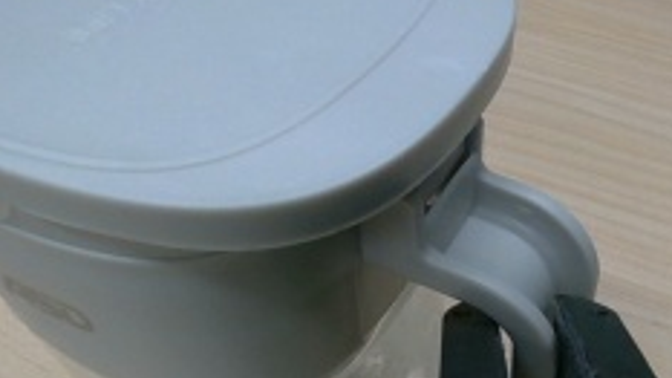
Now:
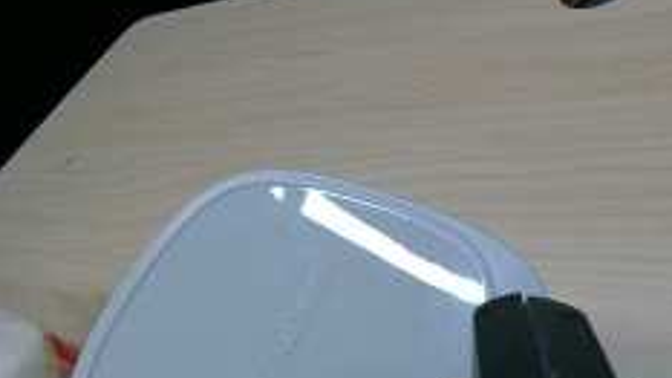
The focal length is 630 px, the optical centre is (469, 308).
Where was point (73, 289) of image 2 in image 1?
out of view
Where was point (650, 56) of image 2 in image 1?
[571, 13]
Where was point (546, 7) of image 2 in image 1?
out of view
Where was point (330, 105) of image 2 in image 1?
out of view
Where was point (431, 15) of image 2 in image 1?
out of view
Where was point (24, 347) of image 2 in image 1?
out of view
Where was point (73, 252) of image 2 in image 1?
out of view
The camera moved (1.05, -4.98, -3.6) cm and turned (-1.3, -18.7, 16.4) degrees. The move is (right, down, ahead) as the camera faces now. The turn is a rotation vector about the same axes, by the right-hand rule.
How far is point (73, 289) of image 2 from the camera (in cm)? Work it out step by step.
In image 1: out of view, so can't triangulate
Depth ≈ 41.7 cm
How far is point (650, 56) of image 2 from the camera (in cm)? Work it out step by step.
In image 1: (571, 13)
Lens distortion: small
With the camera's turn undone = (571, 13) rotated by (1.3, 18.7, -16.4) degrees = (697, -82)
Disparity in y = -82 - 56 = -138 px
Pixels from centre = -82 - 308 = -390 px
Depth = (focal length × move down - pixels from centre × move ahead) / disparity = (630 × (-4.98) - (-390) × (-3.6)) / (-138) = (-3137.4 - 1404) / (-138) = -4541.4 / (-138) = 32.9 cm
